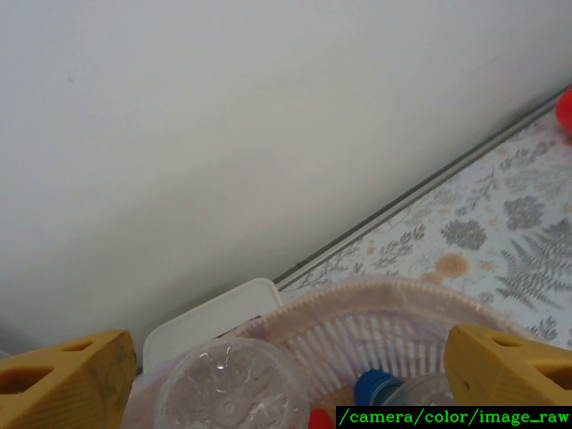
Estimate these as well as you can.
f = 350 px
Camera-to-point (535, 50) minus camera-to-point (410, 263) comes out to 99 millimetres.
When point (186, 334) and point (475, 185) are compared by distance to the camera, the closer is point (186, 334).
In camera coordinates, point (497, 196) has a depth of 548 millimetres.
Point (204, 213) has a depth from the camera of 485 millimetres.
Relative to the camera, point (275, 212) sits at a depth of 539 millimetres.
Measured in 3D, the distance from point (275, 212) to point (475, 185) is 334 millimetres.
